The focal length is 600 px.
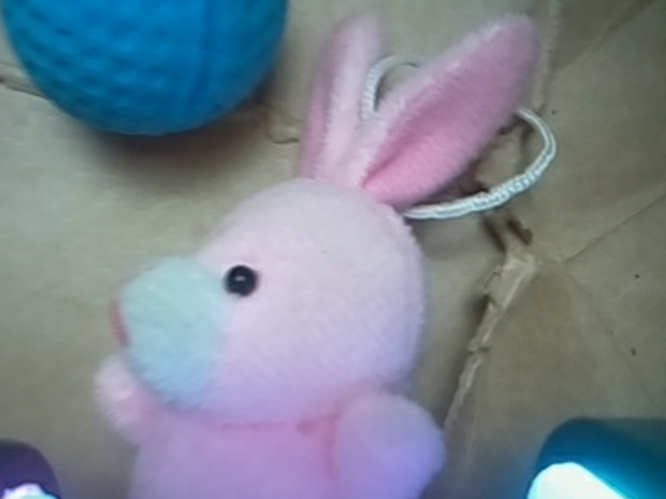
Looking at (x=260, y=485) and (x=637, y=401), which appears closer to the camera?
(x=260, y=485)

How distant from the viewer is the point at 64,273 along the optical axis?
0.097 meters

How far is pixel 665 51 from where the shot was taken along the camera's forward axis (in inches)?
3.99

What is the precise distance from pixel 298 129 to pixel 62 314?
0.166 ft

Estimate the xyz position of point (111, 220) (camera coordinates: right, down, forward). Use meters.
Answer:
(-0.037, -0.005, 0.098)

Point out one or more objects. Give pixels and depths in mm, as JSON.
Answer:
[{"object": "pink bunny", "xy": [276, 429], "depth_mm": 70}]

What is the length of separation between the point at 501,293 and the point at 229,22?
0.189ft

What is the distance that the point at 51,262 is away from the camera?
0.096 metres

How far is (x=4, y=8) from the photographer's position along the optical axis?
7.3 cm

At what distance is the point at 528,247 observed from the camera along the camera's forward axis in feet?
0.331

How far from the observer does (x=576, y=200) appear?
10.2 centimetres

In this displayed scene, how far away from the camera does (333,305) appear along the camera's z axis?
72mm

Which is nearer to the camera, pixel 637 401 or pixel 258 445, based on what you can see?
pixel 258 445

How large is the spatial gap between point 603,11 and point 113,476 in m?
0.110

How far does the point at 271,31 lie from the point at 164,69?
0.017 meters

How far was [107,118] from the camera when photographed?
0.080 m

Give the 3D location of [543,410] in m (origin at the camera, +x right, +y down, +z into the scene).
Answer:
(0.034, 0.026, 0.099)
